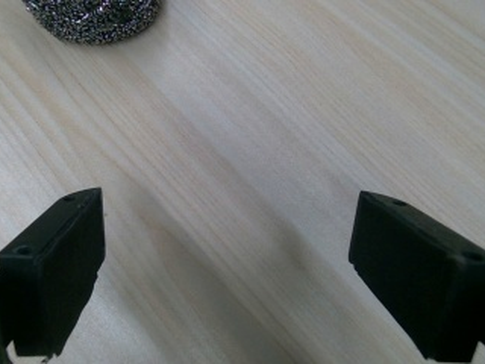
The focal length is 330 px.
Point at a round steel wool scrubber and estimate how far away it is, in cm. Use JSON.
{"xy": [85, 21], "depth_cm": 12.7}
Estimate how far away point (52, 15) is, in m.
0.13
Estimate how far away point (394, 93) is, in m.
0.14
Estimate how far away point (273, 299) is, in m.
0.12
